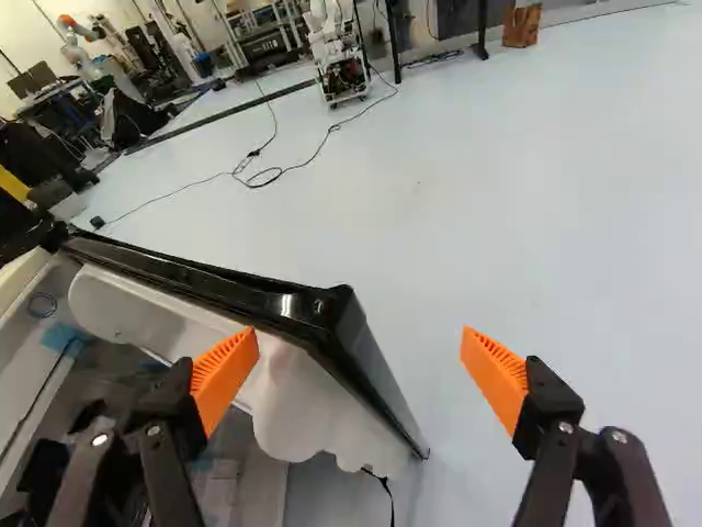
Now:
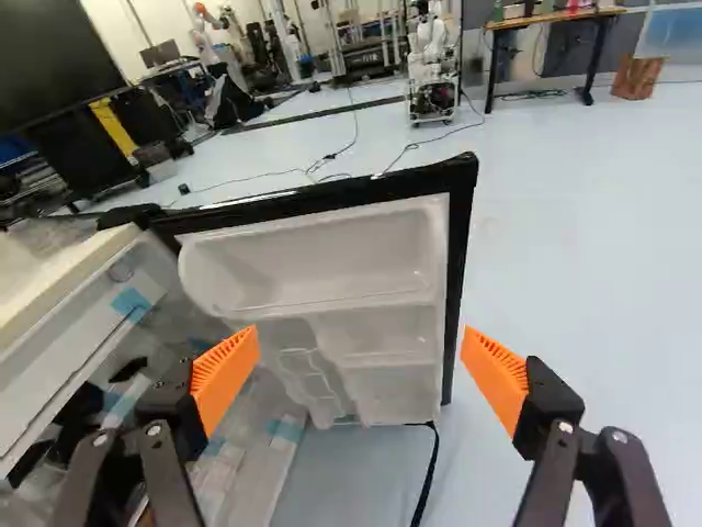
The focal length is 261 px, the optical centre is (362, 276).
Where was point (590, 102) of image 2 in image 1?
[486, 57]
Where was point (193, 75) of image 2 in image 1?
[76, 96]
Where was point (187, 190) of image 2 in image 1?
[101, 222]
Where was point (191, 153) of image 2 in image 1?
[96, 181]
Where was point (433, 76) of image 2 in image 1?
[338, 53]
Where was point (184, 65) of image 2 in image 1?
[64, 87]
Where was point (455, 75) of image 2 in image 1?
[359, 49]
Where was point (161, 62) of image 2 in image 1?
[36, 88]
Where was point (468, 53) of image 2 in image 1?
[367, 25]
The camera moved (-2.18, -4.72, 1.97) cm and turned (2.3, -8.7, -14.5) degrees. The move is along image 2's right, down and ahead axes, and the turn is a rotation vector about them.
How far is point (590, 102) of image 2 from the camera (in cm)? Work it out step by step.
Match in image 1: (486, 57)
Lens distortion: too large to triangulate
Estimated depth ≈ 247.6 cm
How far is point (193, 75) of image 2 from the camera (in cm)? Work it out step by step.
Match in image 1: (76, 96)
Lens distortion: too large to triangulate
Estimated depth ≈ 522.8 cm
